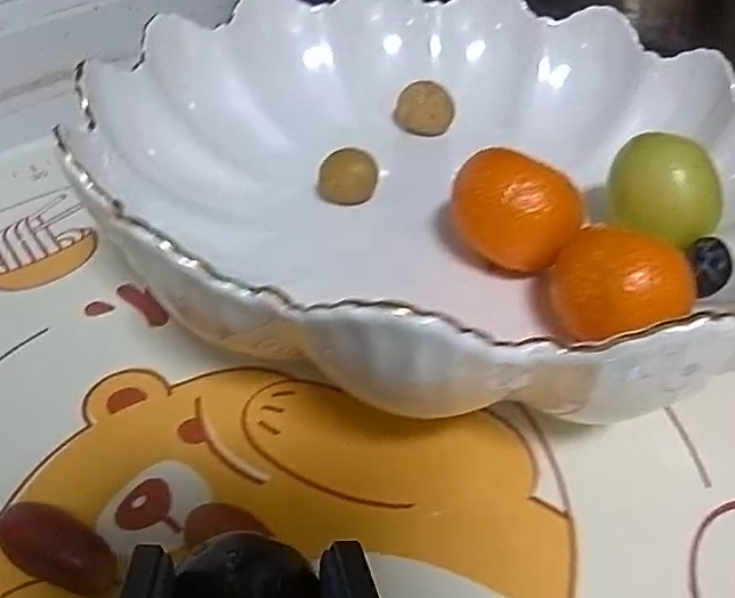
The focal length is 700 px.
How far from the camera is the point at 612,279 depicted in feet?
0.645

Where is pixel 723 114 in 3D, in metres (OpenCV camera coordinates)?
(0.163, -0.085, 0.283)

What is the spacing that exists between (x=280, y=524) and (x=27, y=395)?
0.314 ft

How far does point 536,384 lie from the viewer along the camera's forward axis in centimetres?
15.0

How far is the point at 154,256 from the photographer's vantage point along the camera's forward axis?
0.153 metres

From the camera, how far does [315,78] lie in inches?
13.10

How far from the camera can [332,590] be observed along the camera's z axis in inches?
3.99

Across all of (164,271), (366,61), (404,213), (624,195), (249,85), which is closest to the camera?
(164,271)

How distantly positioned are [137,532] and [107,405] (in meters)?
0.049

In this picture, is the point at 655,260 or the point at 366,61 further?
the point at 366,61

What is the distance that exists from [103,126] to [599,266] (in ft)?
0.556

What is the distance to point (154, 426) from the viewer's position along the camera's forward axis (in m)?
0.199

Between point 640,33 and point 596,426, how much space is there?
41.6cm

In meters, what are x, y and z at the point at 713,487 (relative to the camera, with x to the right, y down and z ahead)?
(0.107, 0.053, 0.190)

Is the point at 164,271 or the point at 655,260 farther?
the point at 655,260

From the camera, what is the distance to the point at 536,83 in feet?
1.112

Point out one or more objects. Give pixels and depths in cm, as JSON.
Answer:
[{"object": "green fruit", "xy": [667, 188], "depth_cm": 24.0}, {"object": "blueberry", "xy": [709, 266], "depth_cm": 23.1}, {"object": "white scalloped bowl", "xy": [234, 96], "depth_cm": 31.0}]

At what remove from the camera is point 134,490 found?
0.590 feet
